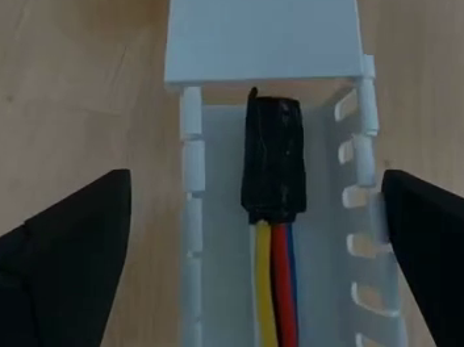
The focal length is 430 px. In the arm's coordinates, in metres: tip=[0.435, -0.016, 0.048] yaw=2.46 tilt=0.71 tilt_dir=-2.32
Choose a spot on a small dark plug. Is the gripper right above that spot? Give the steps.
Small dark plug: at (274, 159)
Spot straight below the gripper: (252, 187)
Gap right in the image ≈ 0.006 m
Gap up in the image ≈ 0.007 m
Image right, in the arm's axes = (cos(yaw), sin(yaw)) = (cos(2.46), sin(2.46)) = (-0.777, 0.630)
Image up, in the arm's axes = (-sin(yaw), cos(yaw)) = (-0.630, -0.777)
Move = gap right × image right + gap up × image up = 0.006 × (-0.777, 0.630) + 0.007 × (-0.630, -0.777) = (-0.009, -0.002) m
Target = tip + move = (0.435, -0.016) + (-0.009, -0.002) = (0.426, -0.018) m
Distance to move = √((-0.009)² + (-0.002)²) = 0.009 m
Lined up (within 0.02 m)? 0.009 < 0.02, so yes
